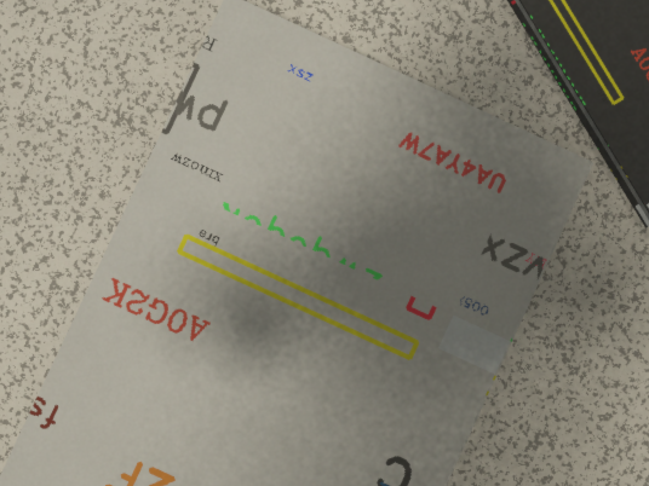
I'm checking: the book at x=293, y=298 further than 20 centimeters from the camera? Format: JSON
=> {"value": true}
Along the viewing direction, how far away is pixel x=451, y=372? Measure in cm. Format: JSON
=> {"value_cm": 24.9}
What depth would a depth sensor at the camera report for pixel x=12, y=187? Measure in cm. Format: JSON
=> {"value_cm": 25.7}
